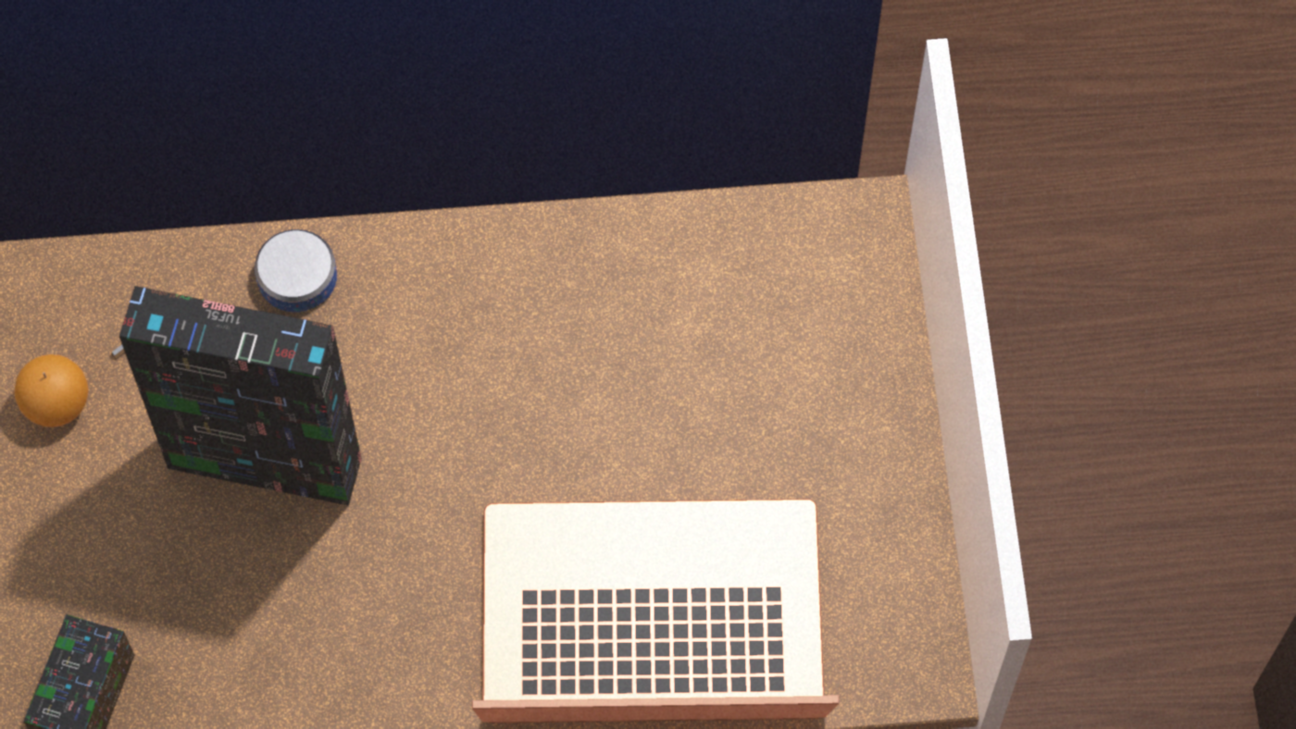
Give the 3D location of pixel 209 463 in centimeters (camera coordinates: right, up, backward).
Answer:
(-44.7, -10.1, -318.1)

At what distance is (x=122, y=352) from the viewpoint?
327.3 centimetres

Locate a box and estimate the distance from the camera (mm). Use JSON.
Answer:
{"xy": [243, 394], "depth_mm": 2988}

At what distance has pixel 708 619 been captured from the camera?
3148 mm

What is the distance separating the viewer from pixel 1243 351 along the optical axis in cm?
416.3

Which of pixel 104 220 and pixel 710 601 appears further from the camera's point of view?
pixel 104 220

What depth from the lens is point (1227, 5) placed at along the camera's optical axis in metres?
4.379

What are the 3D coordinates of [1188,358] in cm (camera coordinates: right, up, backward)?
(72.1, 0.8, -415.8)

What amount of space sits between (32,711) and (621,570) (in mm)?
602

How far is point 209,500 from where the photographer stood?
3.212m

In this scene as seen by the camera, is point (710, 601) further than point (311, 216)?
No

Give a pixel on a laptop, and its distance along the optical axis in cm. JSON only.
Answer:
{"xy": [652, 611], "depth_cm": 315.1}

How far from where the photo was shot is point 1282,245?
4.226 meters

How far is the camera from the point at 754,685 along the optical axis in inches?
122.79

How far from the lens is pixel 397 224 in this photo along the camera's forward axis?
334.1cm

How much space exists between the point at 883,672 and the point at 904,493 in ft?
0.641

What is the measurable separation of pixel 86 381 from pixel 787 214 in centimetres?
76.2

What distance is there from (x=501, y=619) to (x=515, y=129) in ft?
2.903

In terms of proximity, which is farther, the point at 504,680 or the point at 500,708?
the point at 504,680
